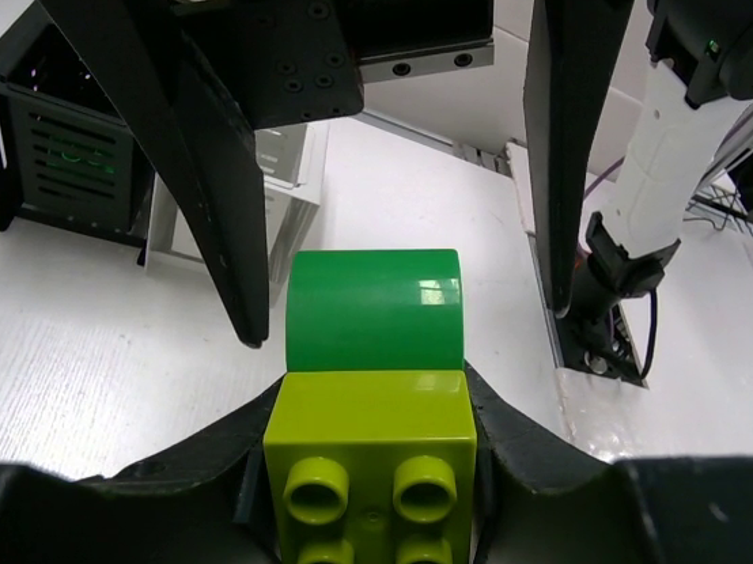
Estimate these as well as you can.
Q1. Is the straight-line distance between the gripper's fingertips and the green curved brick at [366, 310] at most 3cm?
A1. no

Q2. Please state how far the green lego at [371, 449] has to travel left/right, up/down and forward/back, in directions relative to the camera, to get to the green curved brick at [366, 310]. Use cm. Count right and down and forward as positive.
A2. (-0.2, -2.2, 2.0)

